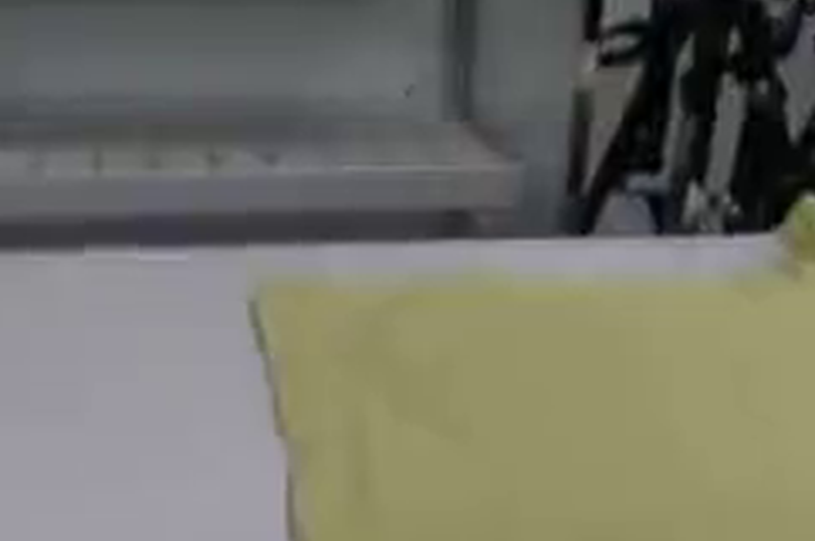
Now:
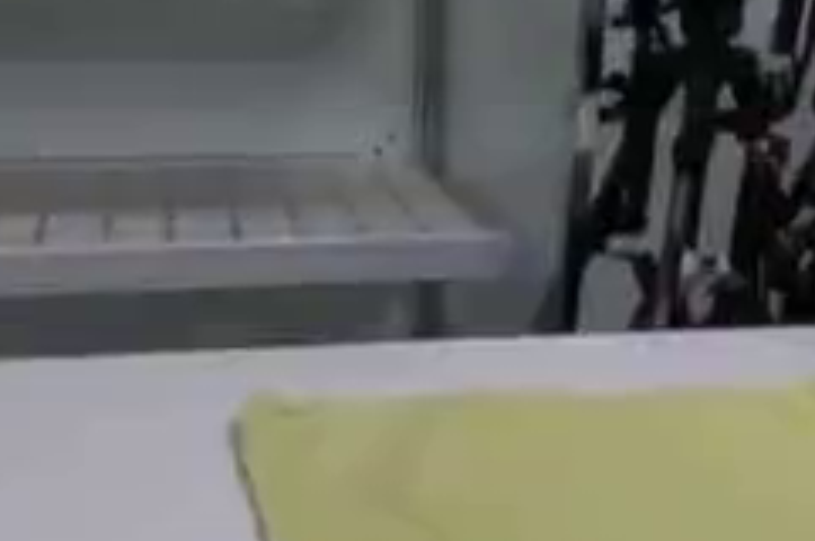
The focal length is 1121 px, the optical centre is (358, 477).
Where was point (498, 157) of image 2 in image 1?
[519, 98]
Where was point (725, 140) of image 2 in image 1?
[727, 81]
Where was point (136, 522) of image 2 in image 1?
[176, 364]
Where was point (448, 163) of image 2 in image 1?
[475, 105]
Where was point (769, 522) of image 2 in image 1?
[675, 373]
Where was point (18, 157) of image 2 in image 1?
[78, 96]
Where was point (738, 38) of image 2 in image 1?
out of view
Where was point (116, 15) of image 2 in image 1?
out of view
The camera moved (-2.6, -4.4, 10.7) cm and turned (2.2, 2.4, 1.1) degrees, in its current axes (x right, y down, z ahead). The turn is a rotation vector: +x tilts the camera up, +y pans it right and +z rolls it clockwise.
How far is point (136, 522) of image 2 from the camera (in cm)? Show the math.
Match in image 1: (176, 364)
Lens distortion: small
With the camera's turn undone = (176, 364) rotated by (-2.2, -2.4, -1.1) degrees = (126, 411)
Parallax in y = 411 - 522 = -111 px
Pixels from centre = 411 - 477 = -66 px
Depth = (focal length · move down - pixels from centre · move ahead) / parallax = (1121 · (-4.4) - (-66) · 10.7) / (-111) = (-4932.4 - (-706.2)) / (-111) = -4226.2 / (-111) = 38.1 cm
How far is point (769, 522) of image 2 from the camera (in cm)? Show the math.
Match in image 1: (675, 373)
Lens distortion: small
With the camera's turn undone = (675, 373) rotated by (-2.2, -2.4, -1.1) degrees = (622, 412)
Parallax in x = 622 - 769 = -147 px
Pixels from centre = 622 - 358 = 264 px
Depth = (focal length · move right - pixels from centre · move ahead) / parallax = (1121 · (-2.6) - 264 · 10.7) / (-147) = (-2914.6 - 2824.8) / (-147) = -5739.4 / (-147) = 39.0 cm
